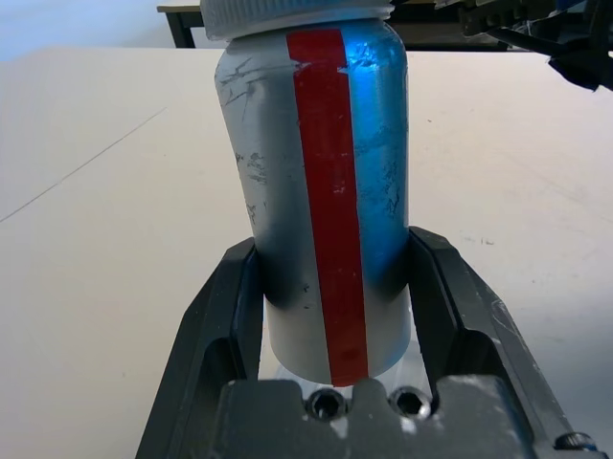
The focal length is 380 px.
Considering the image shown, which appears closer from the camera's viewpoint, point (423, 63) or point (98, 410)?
point (98, 410)

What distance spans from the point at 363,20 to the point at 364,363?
3.58 inches

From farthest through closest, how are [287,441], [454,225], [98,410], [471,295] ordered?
[454,225] → [98,410] → [471,295] → [287,441]

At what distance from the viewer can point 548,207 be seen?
0.302 meters

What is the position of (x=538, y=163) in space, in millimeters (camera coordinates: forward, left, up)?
(348, -215, 63)

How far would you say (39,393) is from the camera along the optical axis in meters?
0.209

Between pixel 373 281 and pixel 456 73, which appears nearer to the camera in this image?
pixel 373 281

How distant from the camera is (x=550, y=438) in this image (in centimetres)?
5.7

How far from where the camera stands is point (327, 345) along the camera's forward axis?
109 millimetres

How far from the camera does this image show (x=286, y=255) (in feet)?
0.327

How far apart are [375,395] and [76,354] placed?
0.229 m

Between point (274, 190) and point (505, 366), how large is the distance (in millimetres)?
60

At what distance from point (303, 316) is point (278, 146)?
0.049 metres

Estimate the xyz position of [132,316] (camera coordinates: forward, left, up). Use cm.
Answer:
(24.8, 11.5, -5.6)

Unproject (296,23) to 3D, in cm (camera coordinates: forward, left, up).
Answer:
(7.8, 0.2, 4.3)

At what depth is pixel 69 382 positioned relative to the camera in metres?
0.214

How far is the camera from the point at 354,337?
108 mm

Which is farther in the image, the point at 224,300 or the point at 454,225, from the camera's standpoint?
the point at 454,225

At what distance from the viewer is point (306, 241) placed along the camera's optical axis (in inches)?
3.74

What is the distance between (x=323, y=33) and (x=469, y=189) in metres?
0.287

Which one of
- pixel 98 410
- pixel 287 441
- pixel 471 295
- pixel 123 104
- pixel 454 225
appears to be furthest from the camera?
pixel 123 104

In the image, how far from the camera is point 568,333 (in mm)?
220
